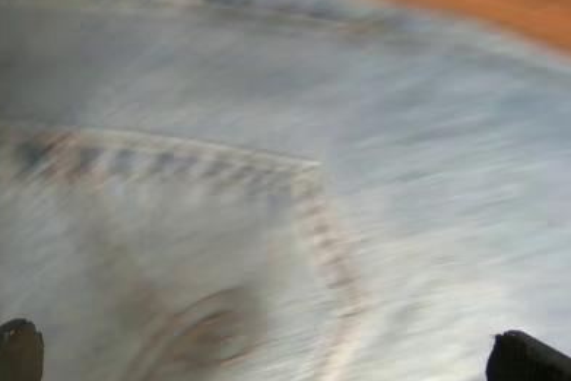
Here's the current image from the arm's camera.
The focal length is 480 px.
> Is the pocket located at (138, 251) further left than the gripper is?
Yes
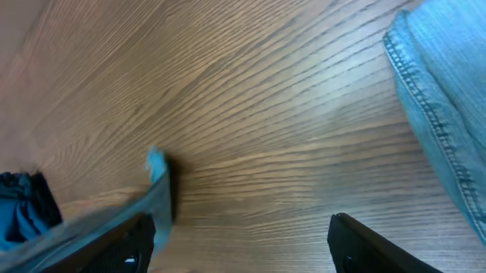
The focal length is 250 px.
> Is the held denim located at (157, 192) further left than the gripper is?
Yes
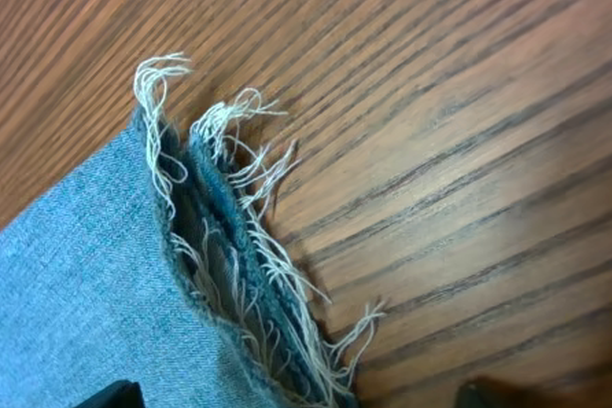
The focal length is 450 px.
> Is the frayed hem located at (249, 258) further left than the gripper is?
Yes
